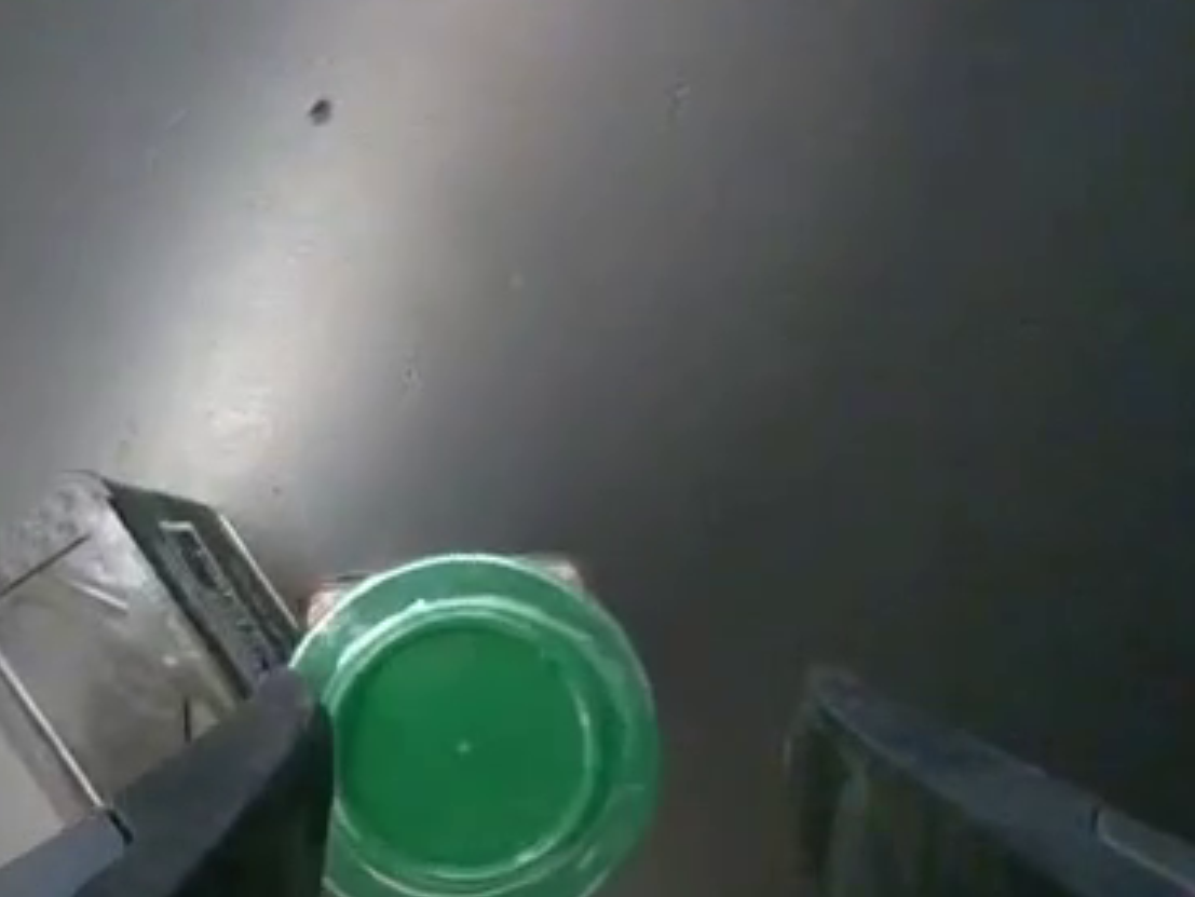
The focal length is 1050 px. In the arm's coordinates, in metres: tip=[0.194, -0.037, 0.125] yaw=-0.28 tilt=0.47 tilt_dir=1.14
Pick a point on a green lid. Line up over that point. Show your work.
Green lid: pixel (467, 665)
Where the gripper would land: (553, 725)
Error right in the image ≈ -0.010 m
Error up in the image ≈ 0.006 m
Image right, in the arm's axes = (cos(yaw), sin(yaw)) = (cos(-0.28), sin(-0.28)) = (0.961, -0.276)
Image up, in the arm's axes = (-sin(yaw), cos(yaw)) = (0.276, 0.961)
Move = error right × image right + error up × image up = -0.010 × (0.961, -0.276) + 0.006 × (0.276, 0.961) = (-0.008, 0.009) m
Target = tip + move = (0.194, -0.037) + (-0.008, 0.009) = (0.186, -0.028) m
Length of the move = √((-0.008)² + 0.009²) = 0.012 m
Lined up before the move (within 0.02 m)? 0.012 < 0.02, so yes
